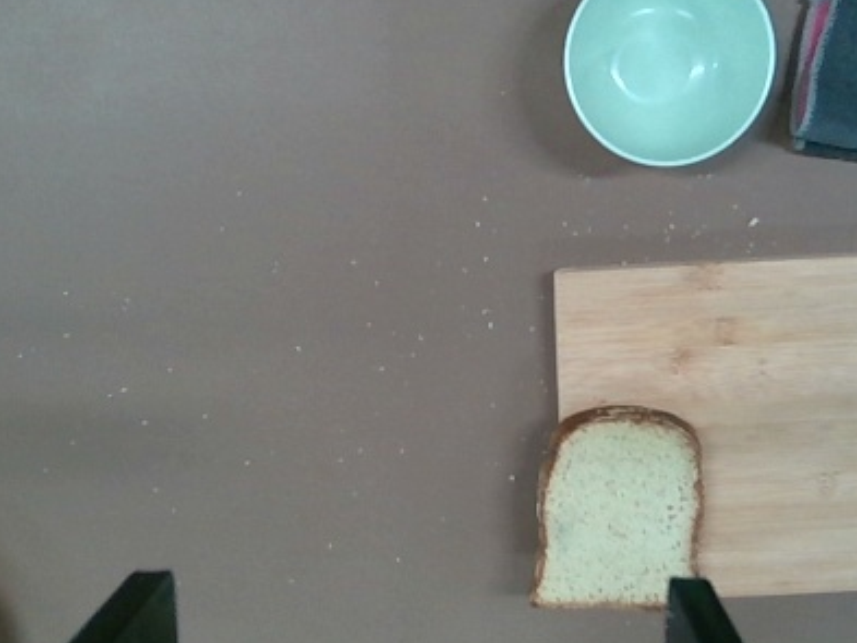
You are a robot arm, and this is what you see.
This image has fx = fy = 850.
Without touching the camera, which way should the cutting board at column 764, row 352 be moved sideways so that it's centred horizontally in the frame? -> left
To get the slice to the horizontal middle of the wrist-camera image, which way does it need to be moved sideways? -> left
Is the measured width of the slice above 60 mm? Answer yes or no. -> yes
